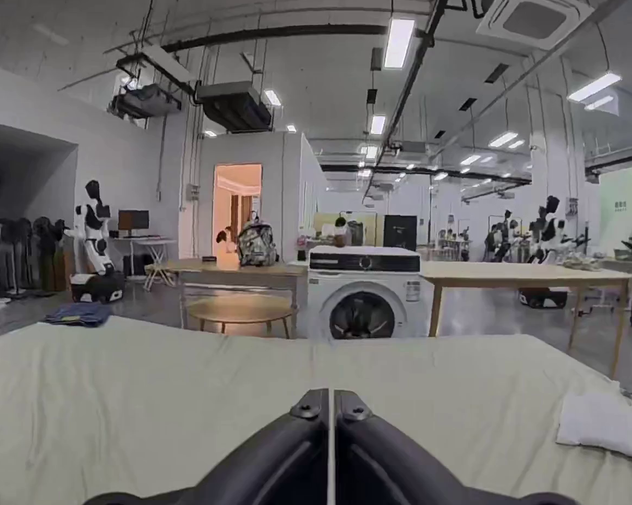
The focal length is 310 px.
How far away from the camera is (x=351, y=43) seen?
601.4cm

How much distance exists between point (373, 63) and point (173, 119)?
16.440ft

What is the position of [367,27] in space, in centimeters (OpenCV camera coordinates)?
(66.8, -310.2, 350.5)

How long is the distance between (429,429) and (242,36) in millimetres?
4850

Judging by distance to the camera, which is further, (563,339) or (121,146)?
(121,146)

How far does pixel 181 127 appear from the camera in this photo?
5963 mm

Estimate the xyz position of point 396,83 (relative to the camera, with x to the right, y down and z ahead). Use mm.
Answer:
(2218, -4758, 7690)

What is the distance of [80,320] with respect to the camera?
96.6cm

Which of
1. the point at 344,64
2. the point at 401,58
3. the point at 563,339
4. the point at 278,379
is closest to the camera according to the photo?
the point at 278,379

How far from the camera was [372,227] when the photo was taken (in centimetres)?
800.4

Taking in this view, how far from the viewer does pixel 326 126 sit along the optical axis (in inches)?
333.68

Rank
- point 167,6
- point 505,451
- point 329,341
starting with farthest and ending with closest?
1. point 167,6
2. point 329,341
3. point 505,451

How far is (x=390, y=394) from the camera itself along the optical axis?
0.684 meters

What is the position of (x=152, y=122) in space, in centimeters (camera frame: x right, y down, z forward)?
(-368.8, -290.1, 597.7)

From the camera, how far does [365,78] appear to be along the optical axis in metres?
7.647

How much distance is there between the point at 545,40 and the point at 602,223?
124.61 inches

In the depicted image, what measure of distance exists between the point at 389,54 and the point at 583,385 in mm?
4402

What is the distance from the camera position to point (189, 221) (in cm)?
640.3

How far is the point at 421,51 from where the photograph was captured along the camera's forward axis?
374.6cm

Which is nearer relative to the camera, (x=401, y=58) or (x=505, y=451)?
(x=505, y=451)

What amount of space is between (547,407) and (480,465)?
28.6 centimetres

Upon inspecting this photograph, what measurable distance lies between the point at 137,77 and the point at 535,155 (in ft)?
27.273
